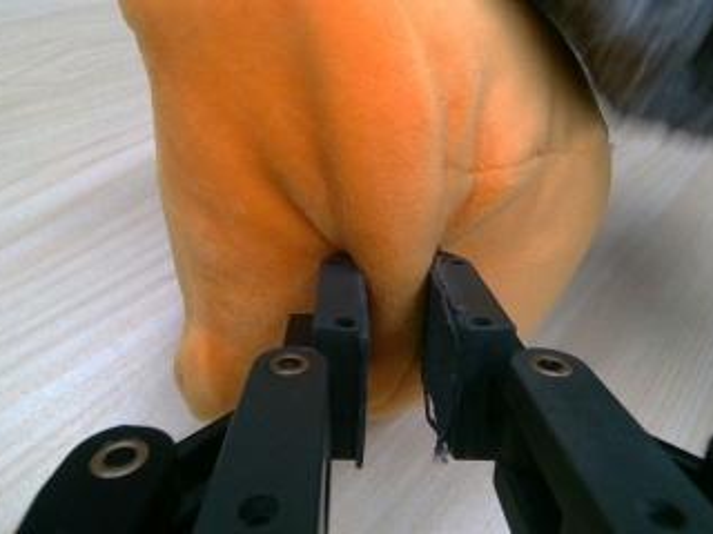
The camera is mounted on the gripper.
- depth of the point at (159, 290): 0.165 meters
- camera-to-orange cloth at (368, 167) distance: 0.086 meters
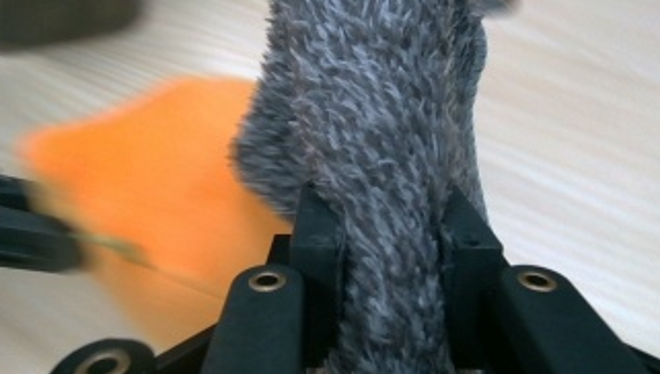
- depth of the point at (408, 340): 0.077 meters
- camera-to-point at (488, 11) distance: 0.346 meters
